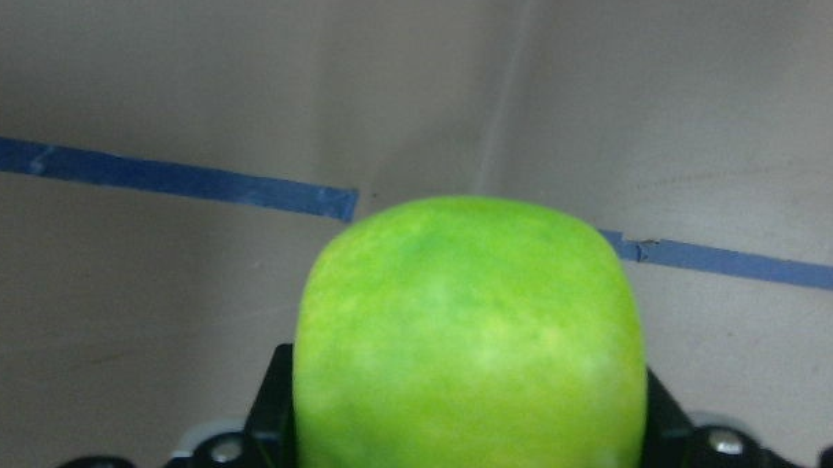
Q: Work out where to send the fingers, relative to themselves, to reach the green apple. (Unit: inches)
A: 0.1 inches to the right, 0.9 inches up and 1.3 inches back
